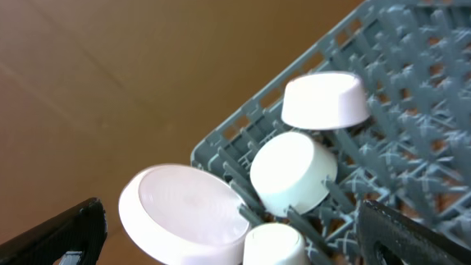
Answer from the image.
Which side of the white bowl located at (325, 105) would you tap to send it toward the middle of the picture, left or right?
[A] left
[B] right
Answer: B
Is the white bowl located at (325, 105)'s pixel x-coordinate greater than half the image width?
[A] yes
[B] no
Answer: A
